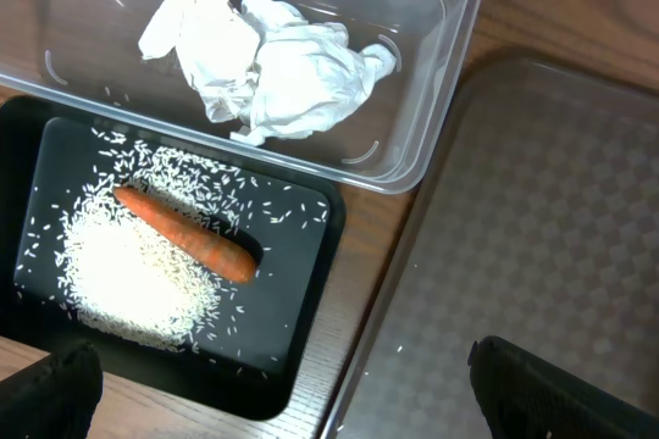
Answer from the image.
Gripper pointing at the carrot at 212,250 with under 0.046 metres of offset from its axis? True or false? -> False
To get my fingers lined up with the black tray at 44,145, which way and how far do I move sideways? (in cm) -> 20.1 centimetres left
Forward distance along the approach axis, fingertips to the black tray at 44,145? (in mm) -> 255 millimetres
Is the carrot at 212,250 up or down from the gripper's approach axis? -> Down
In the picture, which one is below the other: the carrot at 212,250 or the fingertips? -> The fingertips
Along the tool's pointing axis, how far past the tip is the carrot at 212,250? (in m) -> 0.189 metres
